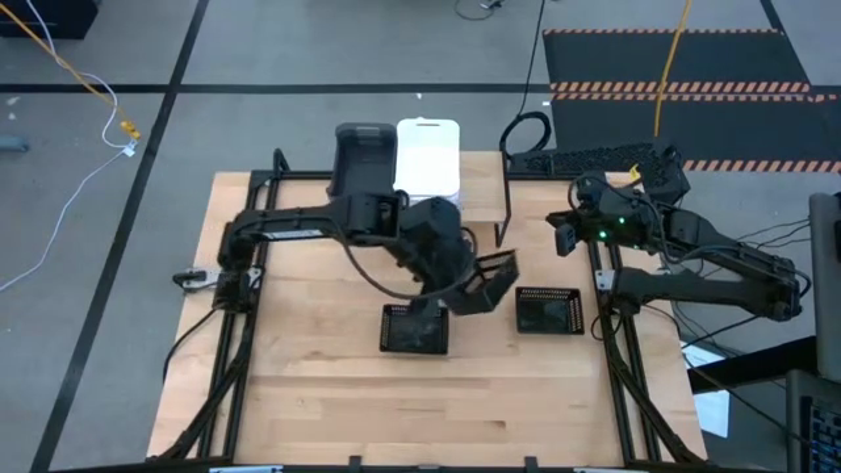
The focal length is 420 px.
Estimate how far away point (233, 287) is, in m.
0.87
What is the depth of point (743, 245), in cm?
68.7
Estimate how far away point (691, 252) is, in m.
0.67
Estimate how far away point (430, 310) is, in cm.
63.4
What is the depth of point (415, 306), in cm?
65.3
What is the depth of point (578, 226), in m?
0.80
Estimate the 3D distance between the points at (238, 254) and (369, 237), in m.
0.23
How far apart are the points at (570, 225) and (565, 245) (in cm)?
3.8
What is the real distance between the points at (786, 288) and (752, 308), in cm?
8.9
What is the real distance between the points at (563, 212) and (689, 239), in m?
0.24
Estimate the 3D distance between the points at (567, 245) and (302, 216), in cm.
46.3
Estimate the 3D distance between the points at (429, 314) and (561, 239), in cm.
29.4
